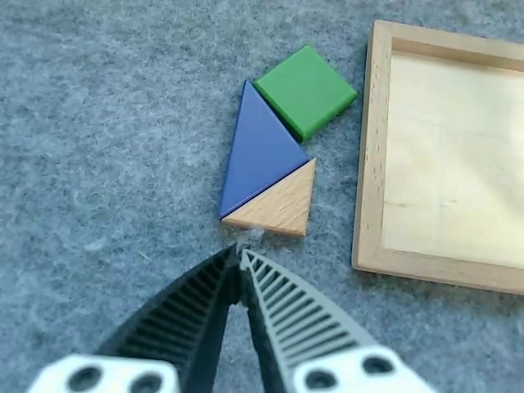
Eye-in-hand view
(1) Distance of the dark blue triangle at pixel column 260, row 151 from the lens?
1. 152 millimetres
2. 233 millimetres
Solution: 1
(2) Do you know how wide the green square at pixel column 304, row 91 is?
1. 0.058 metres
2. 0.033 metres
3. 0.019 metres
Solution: 2
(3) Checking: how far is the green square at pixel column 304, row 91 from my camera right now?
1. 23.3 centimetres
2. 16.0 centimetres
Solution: 2
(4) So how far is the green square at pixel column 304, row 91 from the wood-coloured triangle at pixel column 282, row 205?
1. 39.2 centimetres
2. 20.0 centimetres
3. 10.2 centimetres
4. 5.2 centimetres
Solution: 4
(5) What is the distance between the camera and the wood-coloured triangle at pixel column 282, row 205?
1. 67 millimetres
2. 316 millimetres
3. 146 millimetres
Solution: 3
